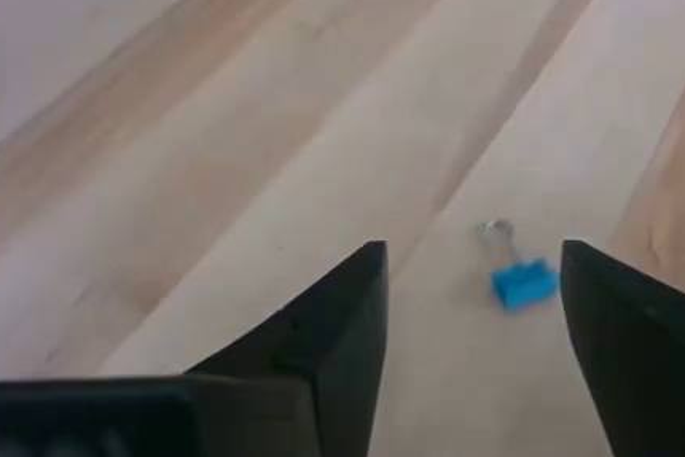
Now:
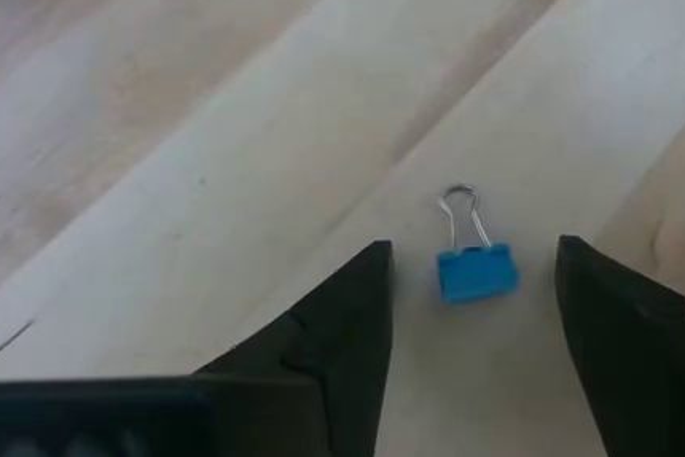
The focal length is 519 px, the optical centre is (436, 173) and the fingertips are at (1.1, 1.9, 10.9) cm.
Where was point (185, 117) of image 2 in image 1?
[256, 196]
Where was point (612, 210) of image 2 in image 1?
[615, 222]
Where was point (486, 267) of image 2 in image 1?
[530, 278]
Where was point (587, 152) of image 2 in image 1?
[585, 184]
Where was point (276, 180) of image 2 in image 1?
[345, 236]
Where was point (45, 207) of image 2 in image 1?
[138, 287]
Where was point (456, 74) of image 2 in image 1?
[473, 138]
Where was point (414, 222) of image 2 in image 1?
[466, 251]
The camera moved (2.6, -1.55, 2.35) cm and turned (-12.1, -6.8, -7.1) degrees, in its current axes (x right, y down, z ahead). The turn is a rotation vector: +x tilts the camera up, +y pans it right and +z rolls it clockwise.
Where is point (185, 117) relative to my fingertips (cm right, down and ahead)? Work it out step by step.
Match in image 1: (256, 196)
Lens distortion: small
Corrected for the turn = (256, 196) rotated by (12.1, 6.8, 7.1) degrees = (326, 68)
Disparity in x = 326 - 185 = 141 px
Pixels from centre = 326 - 436 = -110 px
Depth = (focal length × move right - pixels from centre × move ahead) / disparity = (519 × 2.6 - (-110) × 2.35) / 141 = (1349.4 - (-258.5)) / 141 = 1607.9 / 141 = 11.4 cm
Right of the camera = (x - centre x) × depth / focal length = (185 - 436) × 11.4 / 519 = -5.5 cm
Down from the camera = (y - centre y) × depth / focal length = (117 - 173) × 11.4 / 519 = -1.2 cm
From the fingertips = (right, down, depth) - fingertips = (-5.5, -1.2, 11.4) - (1.1, 1.9, 10.9) = (-6.6, -3.1, 0.5) cm
Is that point where the fingertips would close? no
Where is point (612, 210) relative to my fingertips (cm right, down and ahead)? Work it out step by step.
Match in image 1: (615, 222)
Lens distortion: small
Corrected for the turn = (615, 222) rotated by (12.1, 6.8, 7.1) degrees = (686, 139)
Disparity in x = 686 - 612 = 74 px
Pixels from centre = 686 - 436 = 250 px
Depth = (focal length × move right - pixels from centre × move ahead) / disparity = (519 × 2.6 - 250 × 2.35) / 74 = (1349.4 - 587.5) / 74 = 761.9 / 74 = 10.3 cm
Right of the camera = (x - centre x) × depth / focal length = (612 - 436) × 10.3 / 519 = 3.5 cm
Down from the camera = (y - centre y) × depth / focal length = (210 - 173) × 10.3 / 519 = 0.7 cm
From the fingertips = (right, down, depth) - fingertips = (3.5, 0.7, 10.3) - (1.1, 1.9, 10.9) = (2.4, -1.2, -0.6) cm
Is that point where the fingertips would close? maybe
